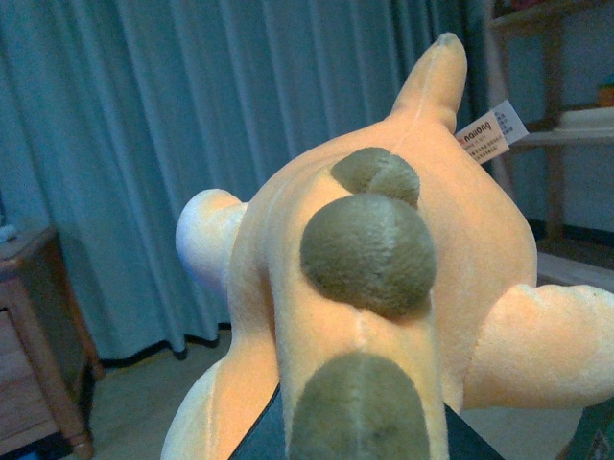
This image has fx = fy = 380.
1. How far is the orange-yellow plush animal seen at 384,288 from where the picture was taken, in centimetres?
Approx. 6.2 centimetres
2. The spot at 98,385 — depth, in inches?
Approx. 43.8 inches
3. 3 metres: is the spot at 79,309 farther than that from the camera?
No
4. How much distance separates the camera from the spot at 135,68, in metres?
Approx. 1.079 metres
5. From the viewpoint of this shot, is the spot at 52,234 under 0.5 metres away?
No
